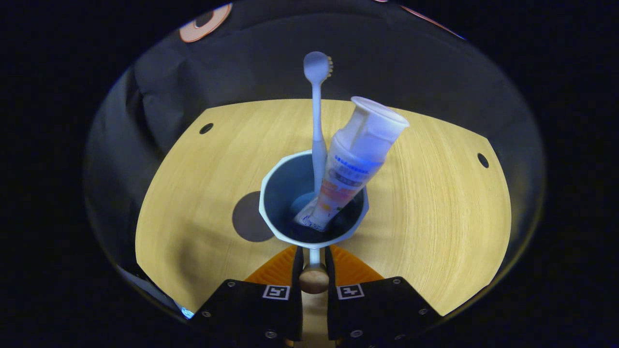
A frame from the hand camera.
How far does the camera sit from the spot at (380, 195)? Round it.
Answer: 9 inches.
How far away from the viewer does the spot at (407, 185) sit? Round it.
Answer: 9 inches.
Is the gap between the camera and the spot at (290, 100) smaller than 8 inches?
Answer: No.
